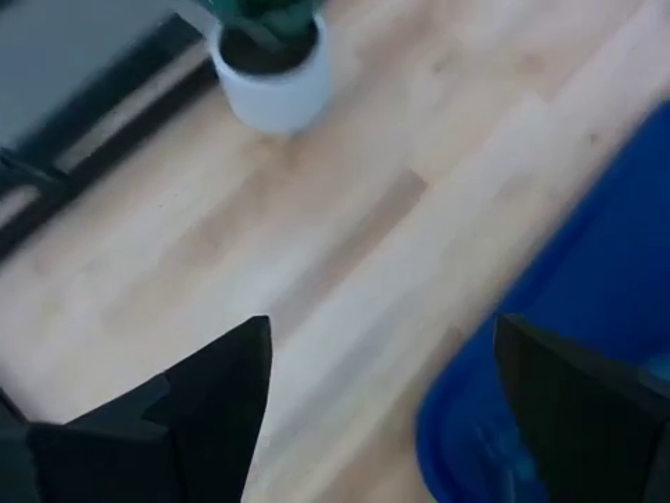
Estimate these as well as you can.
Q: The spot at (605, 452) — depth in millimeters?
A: around 67 millimeters
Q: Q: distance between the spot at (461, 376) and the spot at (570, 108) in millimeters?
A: around 287 millimeters
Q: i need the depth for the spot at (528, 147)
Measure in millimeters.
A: around 428 millimeters
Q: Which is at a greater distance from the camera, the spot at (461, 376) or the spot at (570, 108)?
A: the spot at (570, 108)
